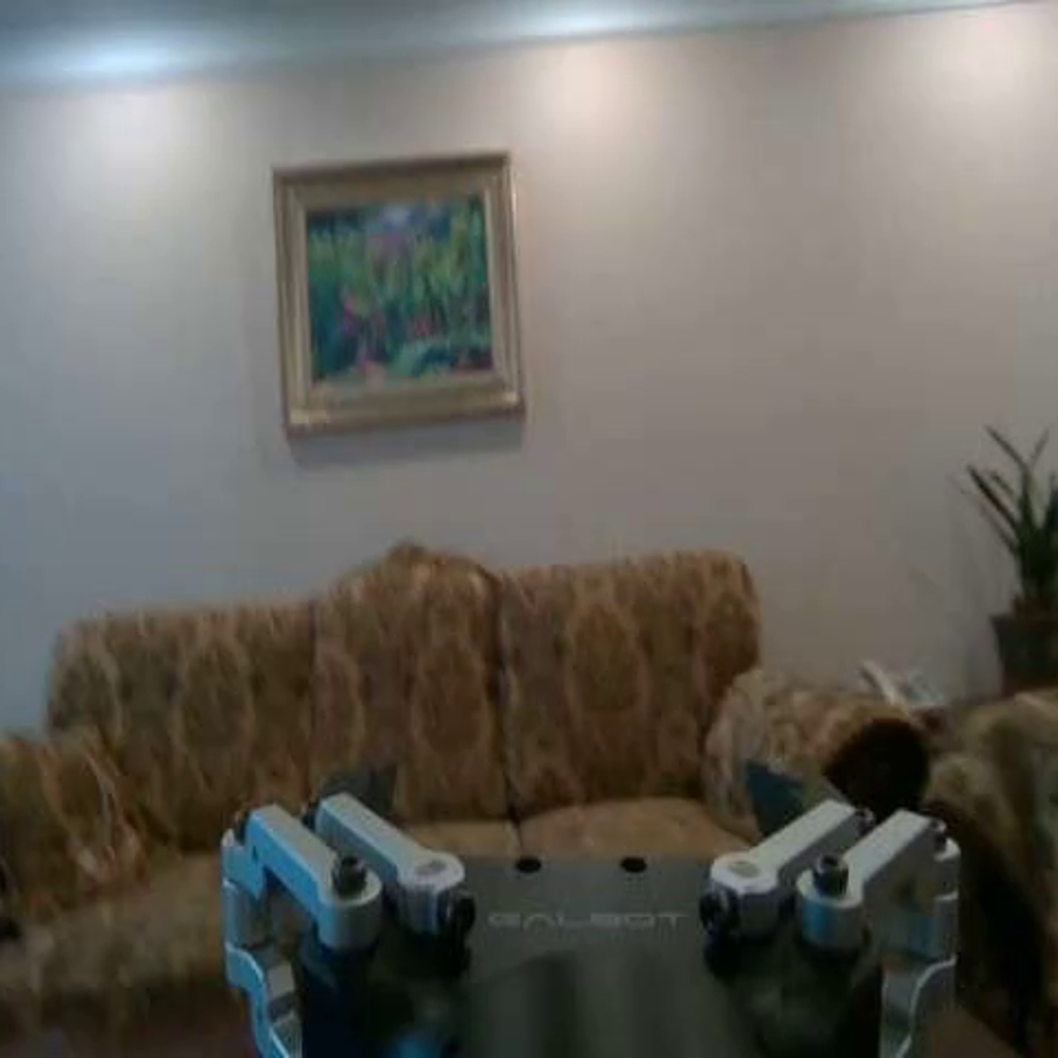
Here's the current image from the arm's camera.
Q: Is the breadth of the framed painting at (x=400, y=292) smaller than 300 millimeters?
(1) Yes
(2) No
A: 2
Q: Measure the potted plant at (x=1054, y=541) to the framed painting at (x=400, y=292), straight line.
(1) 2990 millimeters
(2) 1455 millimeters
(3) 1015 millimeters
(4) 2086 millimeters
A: 4
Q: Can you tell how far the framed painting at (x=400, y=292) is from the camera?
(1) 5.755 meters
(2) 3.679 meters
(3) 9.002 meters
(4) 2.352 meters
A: 4
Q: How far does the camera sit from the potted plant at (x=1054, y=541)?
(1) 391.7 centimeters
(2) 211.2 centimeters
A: 2
